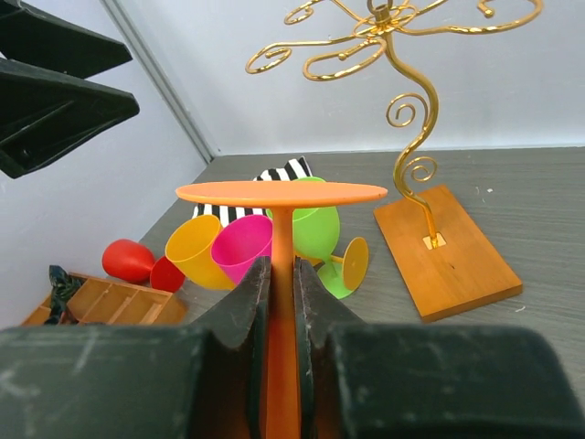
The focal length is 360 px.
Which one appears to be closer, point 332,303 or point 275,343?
point 332,303

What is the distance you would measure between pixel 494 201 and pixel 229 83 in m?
0.61

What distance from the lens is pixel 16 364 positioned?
0.106 ft

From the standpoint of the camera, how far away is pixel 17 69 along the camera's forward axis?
18.9 cm

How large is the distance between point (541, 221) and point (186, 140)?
85.0cm

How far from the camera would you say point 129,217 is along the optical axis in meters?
0.89

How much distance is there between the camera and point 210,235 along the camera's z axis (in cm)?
50.9

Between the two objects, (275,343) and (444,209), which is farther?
(444,209)

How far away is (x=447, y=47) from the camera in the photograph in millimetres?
558

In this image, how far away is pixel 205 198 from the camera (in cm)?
11.7

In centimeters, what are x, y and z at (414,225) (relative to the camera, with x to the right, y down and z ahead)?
(18.8, 0.3, 53.1)

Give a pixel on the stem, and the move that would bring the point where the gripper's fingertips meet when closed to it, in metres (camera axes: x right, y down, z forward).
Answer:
[283, 265], offset (0.001, -0.002, -0.017)

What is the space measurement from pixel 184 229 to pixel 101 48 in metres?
0.27

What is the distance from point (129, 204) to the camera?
884 millimetres

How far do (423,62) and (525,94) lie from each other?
163mm

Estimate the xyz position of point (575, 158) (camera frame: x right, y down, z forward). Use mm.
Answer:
(428, -96, 528)

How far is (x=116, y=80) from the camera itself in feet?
2.73

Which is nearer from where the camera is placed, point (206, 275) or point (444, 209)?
point (206, 275)
